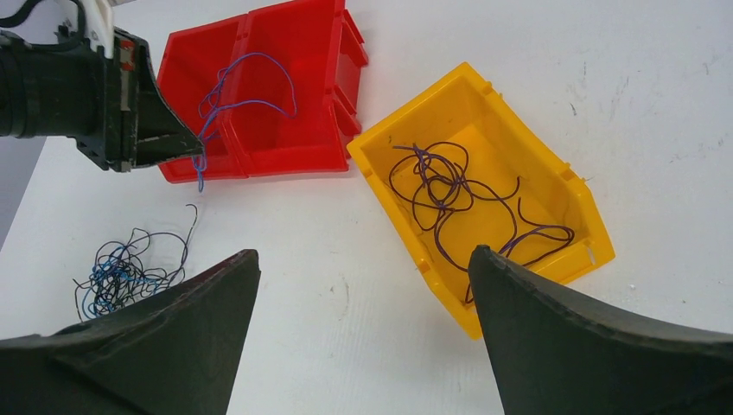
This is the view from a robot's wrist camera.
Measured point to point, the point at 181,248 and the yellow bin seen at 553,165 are 41.1 cm apart.
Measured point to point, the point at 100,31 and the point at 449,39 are 31.8 cm apart.
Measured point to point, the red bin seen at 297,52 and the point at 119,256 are 34.5 cm apart.
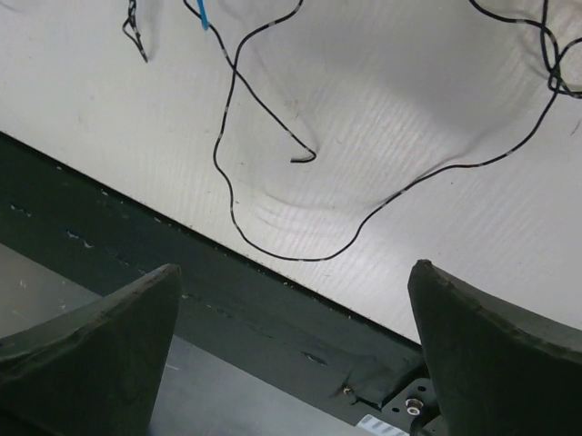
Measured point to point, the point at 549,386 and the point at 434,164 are 14.9 cm apart.
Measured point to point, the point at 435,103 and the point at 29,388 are 18.3 cm apart.
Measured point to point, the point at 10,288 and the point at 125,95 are 31.6 cm apart.
